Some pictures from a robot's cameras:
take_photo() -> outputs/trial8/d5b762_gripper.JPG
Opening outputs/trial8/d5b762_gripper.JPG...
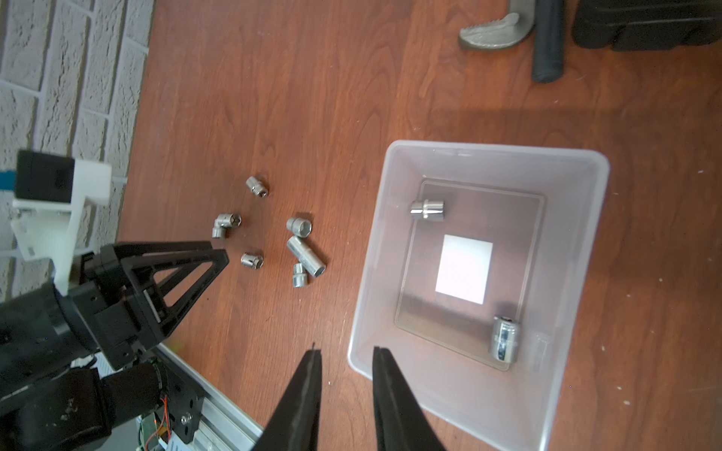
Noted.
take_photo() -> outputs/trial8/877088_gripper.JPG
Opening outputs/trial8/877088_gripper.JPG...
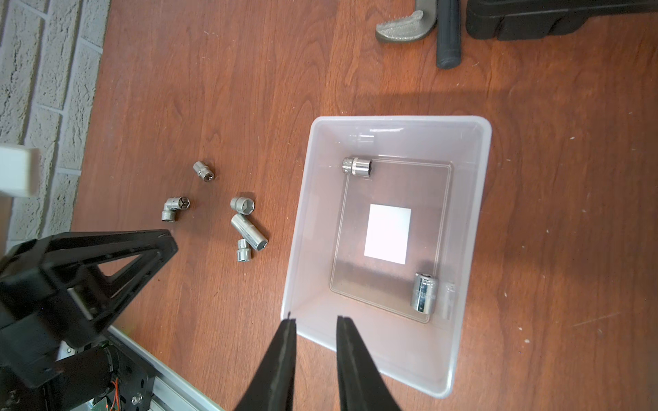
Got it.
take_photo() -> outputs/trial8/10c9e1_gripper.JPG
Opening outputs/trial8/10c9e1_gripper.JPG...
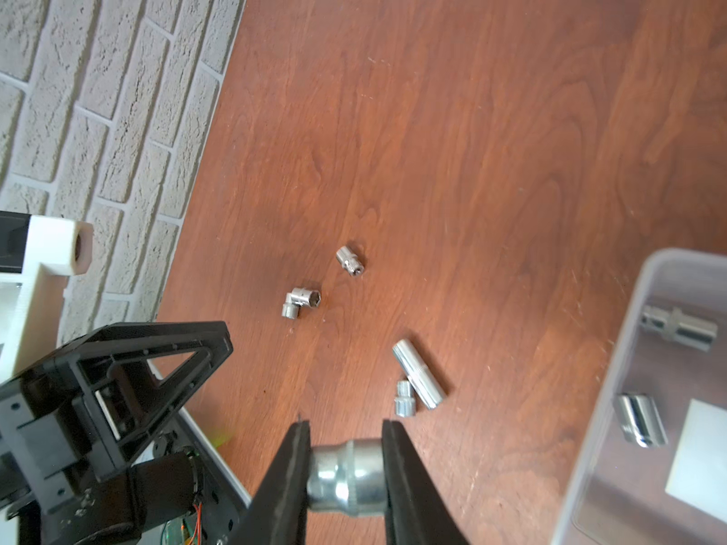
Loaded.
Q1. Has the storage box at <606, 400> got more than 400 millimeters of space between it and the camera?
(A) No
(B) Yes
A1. (A)

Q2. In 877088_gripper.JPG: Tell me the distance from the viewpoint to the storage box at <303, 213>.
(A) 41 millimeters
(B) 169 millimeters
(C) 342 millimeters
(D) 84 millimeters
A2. (B)

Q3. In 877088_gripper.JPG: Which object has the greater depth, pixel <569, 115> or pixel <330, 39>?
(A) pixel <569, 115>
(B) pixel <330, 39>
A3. (B)

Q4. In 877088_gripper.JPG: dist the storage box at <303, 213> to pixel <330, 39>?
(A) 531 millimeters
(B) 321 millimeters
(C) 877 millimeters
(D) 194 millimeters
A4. (D)

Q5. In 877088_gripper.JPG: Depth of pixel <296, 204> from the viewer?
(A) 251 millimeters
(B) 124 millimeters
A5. (A)

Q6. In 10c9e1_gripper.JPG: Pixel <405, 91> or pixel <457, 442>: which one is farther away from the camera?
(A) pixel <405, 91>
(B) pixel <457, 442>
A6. (A)

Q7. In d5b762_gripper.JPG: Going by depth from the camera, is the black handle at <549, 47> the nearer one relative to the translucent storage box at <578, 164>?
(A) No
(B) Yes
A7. (A)

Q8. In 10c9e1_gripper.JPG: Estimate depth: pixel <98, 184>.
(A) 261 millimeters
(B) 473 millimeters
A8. (B)

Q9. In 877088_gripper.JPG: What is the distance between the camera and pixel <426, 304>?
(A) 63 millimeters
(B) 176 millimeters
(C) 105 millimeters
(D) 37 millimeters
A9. (B)

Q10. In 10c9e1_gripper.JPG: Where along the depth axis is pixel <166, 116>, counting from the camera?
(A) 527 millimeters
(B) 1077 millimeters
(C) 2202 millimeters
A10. (A)

